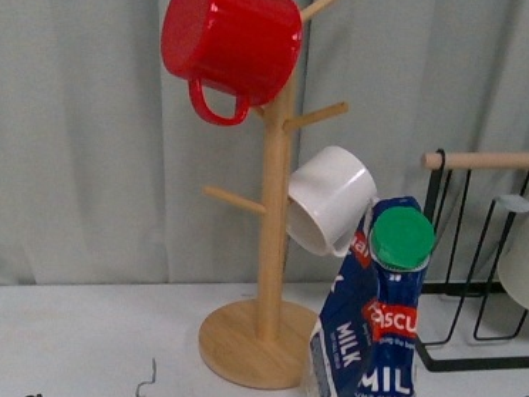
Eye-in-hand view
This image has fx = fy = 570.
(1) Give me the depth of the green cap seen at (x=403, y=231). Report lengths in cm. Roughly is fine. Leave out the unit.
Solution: 27
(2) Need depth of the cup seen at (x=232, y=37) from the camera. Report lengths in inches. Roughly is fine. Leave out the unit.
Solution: 13
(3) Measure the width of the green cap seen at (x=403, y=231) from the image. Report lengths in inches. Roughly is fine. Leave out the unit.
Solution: 1
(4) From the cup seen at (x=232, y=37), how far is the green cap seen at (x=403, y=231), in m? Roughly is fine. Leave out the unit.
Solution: 0.16
